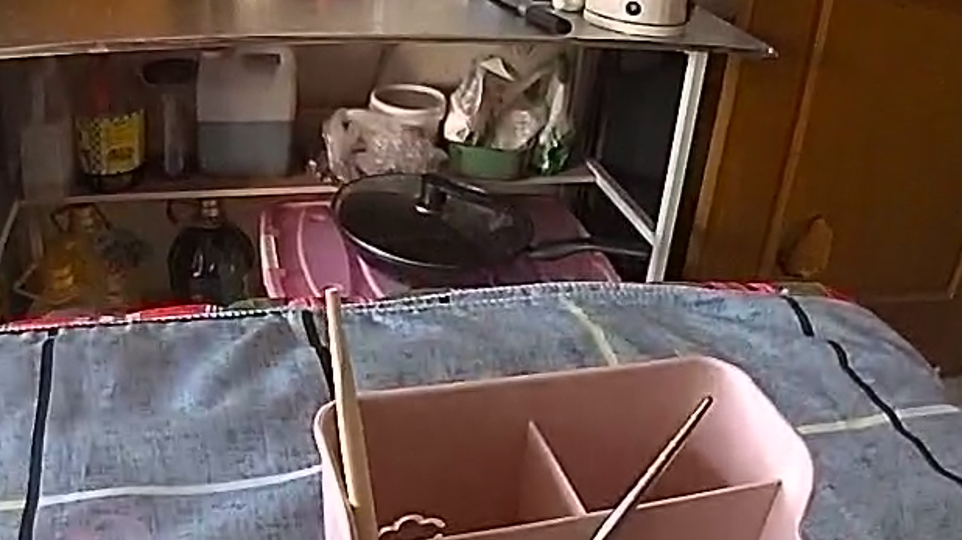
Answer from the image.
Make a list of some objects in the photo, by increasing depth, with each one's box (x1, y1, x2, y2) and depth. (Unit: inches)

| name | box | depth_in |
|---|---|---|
| clear plastic container | [2, 59, 76, 201] | 52.4 |
| black frying pan | [333, 173, 601, 282] | 54.9 |
| clear plastic container | [142, 54, 198, 179] | 55.5 |
| clear plastic container | [196, 45, 297, 177] | 56.6 |
| dark glass bottle | [168, 199, 262, 305] | 63.0 |

